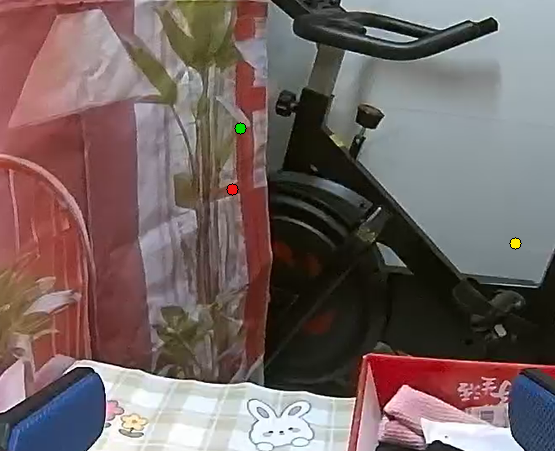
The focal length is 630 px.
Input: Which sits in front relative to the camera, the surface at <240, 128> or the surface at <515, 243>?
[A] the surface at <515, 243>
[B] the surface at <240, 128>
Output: [B]
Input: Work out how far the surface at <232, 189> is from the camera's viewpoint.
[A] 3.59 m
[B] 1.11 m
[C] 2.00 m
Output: [B]
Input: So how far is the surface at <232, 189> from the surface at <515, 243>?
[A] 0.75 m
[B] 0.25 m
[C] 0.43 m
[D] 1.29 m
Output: [A]
